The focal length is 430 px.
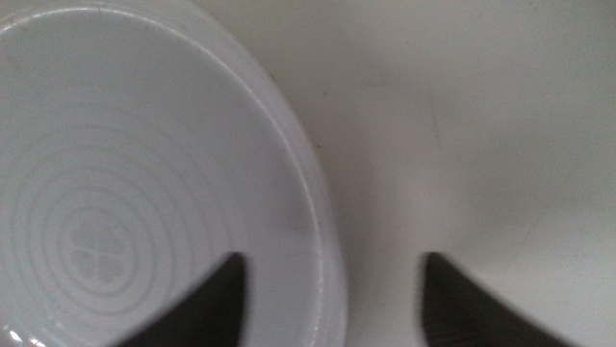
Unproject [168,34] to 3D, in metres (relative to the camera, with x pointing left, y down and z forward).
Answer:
(0.042, -0.045, 0.139)

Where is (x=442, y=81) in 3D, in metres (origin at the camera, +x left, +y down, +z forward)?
(-0.041, -0.027, 0.126)

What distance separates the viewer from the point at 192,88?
0.14m

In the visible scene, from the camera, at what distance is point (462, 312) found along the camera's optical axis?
0.09 meters

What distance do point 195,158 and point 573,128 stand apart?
0.11m

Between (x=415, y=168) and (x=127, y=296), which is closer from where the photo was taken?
(x=415, y=168)

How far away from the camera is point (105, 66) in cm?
14.5

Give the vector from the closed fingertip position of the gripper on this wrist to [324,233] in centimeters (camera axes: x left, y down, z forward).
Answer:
(0.0, -1.4, 1.9)

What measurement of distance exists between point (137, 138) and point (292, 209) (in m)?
0.06

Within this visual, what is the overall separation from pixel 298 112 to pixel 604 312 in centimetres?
10.4

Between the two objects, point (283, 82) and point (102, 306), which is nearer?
point (283, 82)

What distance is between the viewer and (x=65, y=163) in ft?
0.50

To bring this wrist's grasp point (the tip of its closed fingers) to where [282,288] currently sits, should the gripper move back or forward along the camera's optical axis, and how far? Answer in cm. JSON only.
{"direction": "forward", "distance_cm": 2.4}

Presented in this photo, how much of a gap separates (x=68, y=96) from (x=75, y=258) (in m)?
0.06

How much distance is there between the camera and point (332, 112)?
0.13 m

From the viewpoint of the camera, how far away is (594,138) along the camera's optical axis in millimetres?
118

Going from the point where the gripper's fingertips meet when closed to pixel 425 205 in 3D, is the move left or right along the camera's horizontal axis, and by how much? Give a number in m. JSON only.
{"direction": "right", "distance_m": 0.030}

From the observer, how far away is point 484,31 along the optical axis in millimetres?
122

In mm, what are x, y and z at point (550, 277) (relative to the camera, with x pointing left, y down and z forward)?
(-70, 29, 123)

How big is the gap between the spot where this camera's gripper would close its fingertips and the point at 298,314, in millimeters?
28

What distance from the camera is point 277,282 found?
0.14m

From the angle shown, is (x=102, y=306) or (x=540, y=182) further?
(x=102, y=306)

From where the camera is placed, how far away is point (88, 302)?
0.16m

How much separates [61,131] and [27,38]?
0.114ft

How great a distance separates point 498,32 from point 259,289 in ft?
0.35
